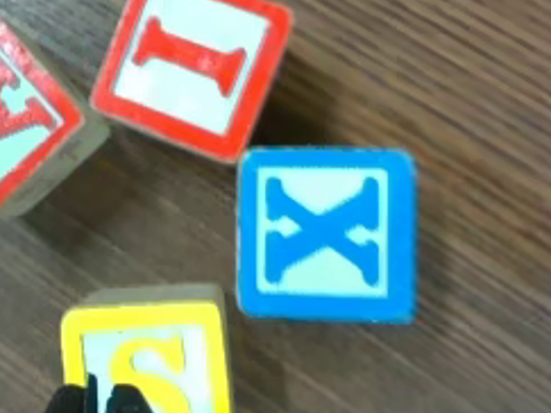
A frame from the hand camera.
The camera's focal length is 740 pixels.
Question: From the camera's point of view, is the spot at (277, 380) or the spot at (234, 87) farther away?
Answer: The spot at (277, 380).

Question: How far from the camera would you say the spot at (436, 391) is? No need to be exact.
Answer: 7 inches.

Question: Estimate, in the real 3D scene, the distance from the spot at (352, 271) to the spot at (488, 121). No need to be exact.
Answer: 2 inches.

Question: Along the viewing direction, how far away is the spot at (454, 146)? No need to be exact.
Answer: 7 inches.

